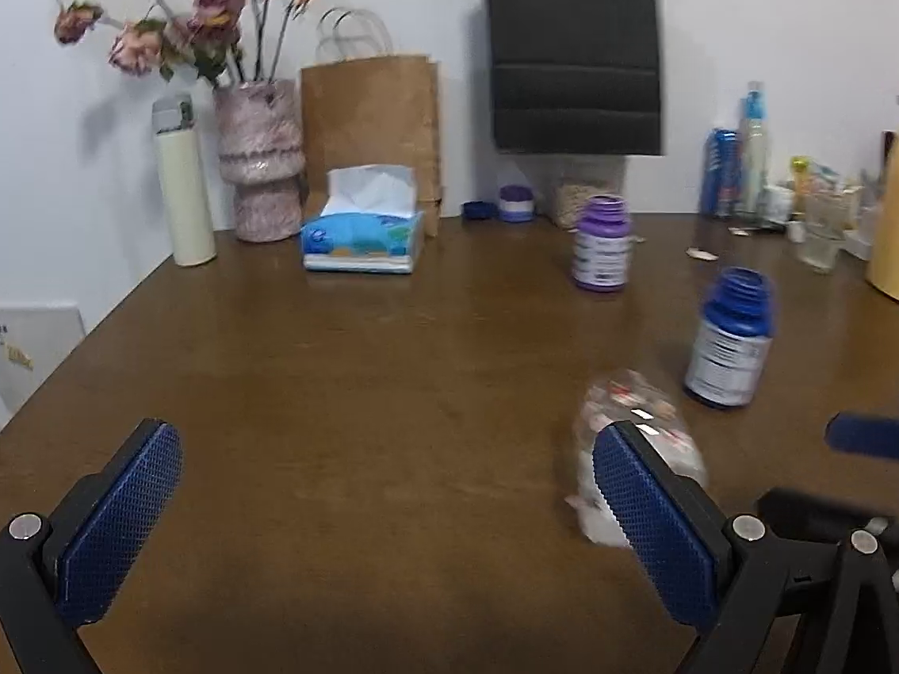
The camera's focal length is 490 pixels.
Q1. With the gripper opened to 40 millimetres, will the tissue box at pixel (369, 243) fit between the fingers?
A1. No.

Q2. Let me know the length of the tissue box at pixel (369, 243). (in millimetres) Leave out the unit.
A2. 141

Q3. Taking depth into account, what's the distance between the purple jar at pixel (602, 247) and the blue jar at pixel (735, 336)? (in millimetres) Leave out the unit.
A3. 215

Q4. Which has the lower depth value, the purple jar at pixel (602, 247) or the tissue box at pixel (369, 243)?
A4. purple jar

